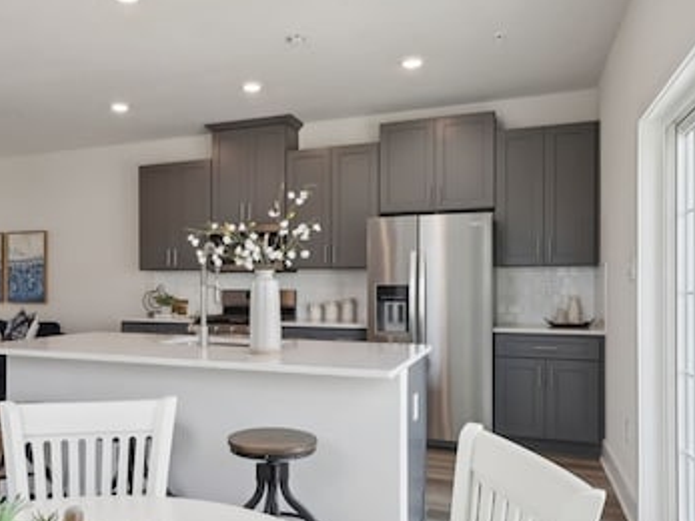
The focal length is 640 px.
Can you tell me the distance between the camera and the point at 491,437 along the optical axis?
1294 mm

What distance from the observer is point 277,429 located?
2718 mm

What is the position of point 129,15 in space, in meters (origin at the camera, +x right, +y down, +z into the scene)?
(-1.20, -1.34, 3.41)

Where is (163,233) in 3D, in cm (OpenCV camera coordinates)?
(-178, -26, 595)

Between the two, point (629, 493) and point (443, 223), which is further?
point (443, 223)

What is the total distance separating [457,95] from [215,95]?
1894 millimetres

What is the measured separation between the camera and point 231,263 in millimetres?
5809

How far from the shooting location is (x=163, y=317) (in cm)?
613

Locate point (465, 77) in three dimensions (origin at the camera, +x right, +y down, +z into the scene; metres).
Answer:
(0.81, -1.29, 4.78)

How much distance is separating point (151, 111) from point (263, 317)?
3.03m

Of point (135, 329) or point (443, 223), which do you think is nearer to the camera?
point (443, 223)

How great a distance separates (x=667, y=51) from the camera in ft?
9.17

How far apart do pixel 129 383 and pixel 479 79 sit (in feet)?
10.8

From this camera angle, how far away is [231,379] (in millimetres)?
2936

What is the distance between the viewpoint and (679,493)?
10.4ft

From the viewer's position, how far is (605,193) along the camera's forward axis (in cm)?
463

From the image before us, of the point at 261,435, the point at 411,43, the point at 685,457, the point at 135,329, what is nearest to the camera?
the point at 261,435

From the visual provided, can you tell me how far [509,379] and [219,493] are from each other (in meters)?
2.62

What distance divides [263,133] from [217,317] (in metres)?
1.74

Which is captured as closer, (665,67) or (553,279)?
(665,67)

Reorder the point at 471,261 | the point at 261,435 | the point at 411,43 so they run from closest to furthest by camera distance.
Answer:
the point at 261,435 → the point at 411,43 → the point at 471,261

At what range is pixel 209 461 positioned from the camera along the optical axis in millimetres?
2946

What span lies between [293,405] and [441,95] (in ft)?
10.5
